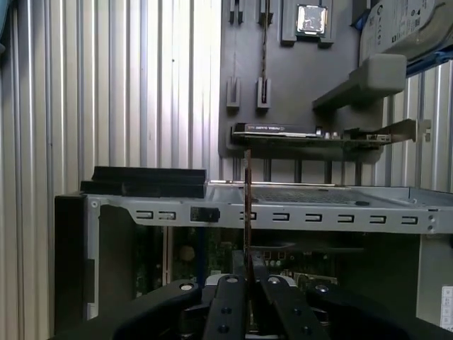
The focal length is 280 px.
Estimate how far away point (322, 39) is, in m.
0.331
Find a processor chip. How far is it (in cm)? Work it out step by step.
Pixel: (312, 17)
Opposite edges: (297, 19), (326, 21)
Size in pixels = sqrt((326 - 297)^2 + (21 - 19)^2) = 29 px
True size: about 3.4 cm
Distance = focal length * true size / size in pixels = 280 * 3.4 / 29 = 32.8 cm
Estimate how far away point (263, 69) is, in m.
0.338
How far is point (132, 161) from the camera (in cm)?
35.1
